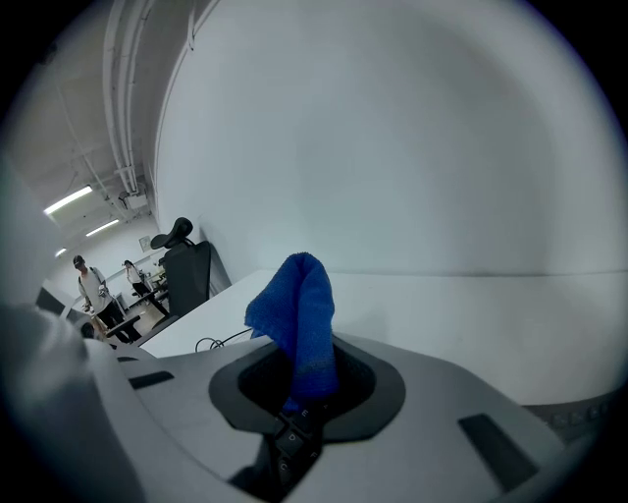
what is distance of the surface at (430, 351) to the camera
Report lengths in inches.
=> 4.3
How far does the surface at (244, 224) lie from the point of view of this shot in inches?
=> 18.0
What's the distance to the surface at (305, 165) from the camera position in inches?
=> 10.5
